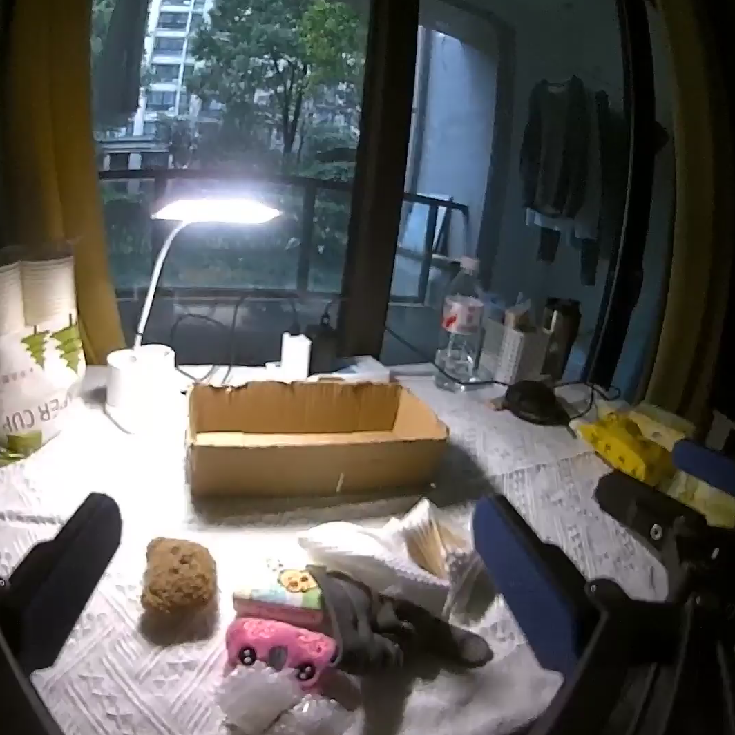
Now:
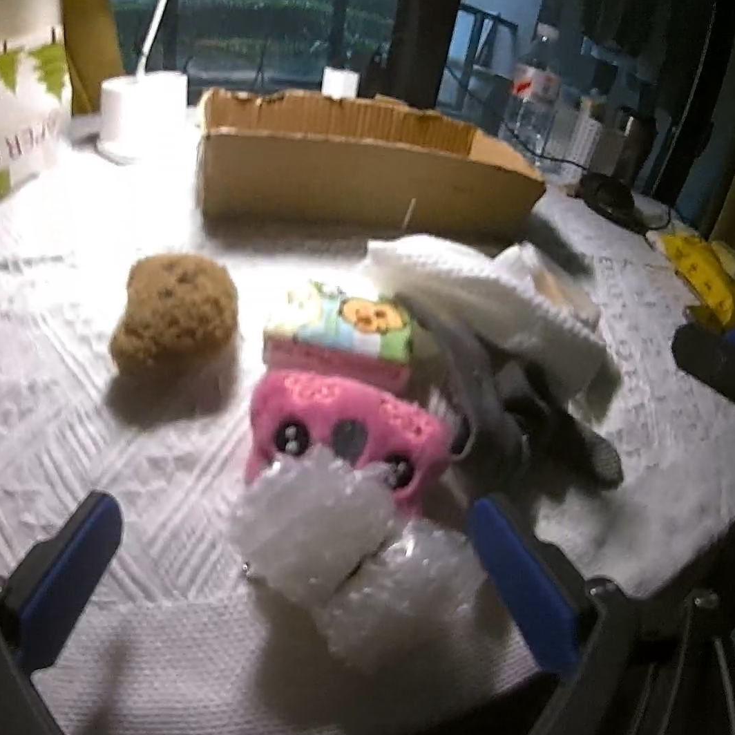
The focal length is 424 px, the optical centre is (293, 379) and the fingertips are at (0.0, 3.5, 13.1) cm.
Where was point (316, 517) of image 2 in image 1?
[255, 694]
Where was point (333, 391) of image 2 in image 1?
[270, 630]
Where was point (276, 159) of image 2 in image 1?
[240, 461]
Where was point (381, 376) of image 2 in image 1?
[304, 617]
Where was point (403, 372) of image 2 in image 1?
[318, 614]
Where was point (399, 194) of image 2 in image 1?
[331, 472]
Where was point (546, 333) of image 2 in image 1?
[405, 585]
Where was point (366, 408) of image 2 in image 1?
[288, 639]
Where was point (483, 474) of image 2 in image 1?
[357, 671]
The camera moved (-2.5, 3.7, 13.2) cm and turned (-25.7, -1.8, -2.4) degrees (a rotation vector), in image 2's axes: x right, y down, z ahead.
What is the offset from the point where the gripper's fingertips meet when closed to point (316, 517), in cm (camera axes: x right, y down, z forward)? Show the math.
Match in image 1: (255, 694)
Lens distortion: too large to triangulate
Depth by eye ≈ 10.5 cm
Right of the camera ≈ 0.6 cm
Down from the camera ≈ 3.6 cm
Offset = (right, down, depth) - fingertips = (0.6, 3.6, 10.5) - (0.0, 3.5, 13.1) = (0.6, 0.1, -2.6) cm
Would closing now pinch that exact spot? yes
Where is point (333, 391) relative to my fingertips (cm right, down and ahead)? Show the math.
Match in image 1: (270, 630)
Lens distortion: too large to triangulate
Depth by eye ≈ 14.7 cm
Right of the camera = (x - centre x) * depth / focal length = (333 - 293) * 14.7 / 424 = 1.4 cm
Down from the camera = (y - centre y) * depth / focal length = (391 - 379) * 14.7 / 424 = 0.4 cm
Offset = (right, down, depth) - fingertips = (1.4, 0.4, 14.7) - (0.0, 3.5, 13.1) = (1.4, -3.1, 1.6) cm
Would closing now pinch that exact spot? no
